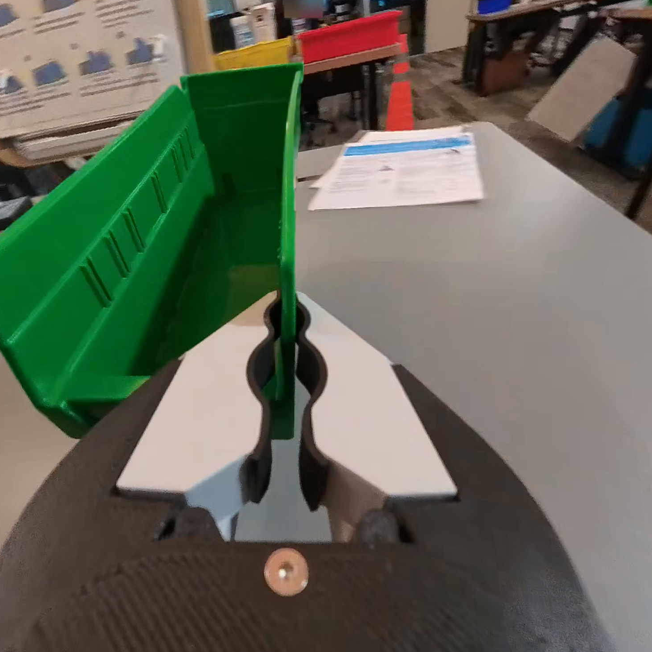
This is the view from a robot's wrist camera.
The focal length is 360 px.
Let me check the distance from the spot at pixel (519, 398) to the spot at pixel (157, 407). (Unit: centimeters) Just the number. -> 22.7
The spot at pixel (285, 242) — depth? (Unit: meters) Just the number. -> 0.119
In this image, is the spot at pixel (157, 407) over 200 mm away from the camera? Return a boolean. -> False
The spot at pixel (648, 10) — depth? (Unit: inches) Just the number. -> 66.7
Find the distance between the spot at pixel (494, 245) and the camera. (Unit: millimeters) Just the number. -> 373
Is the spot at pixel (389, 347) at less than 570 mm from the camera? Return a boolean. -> True
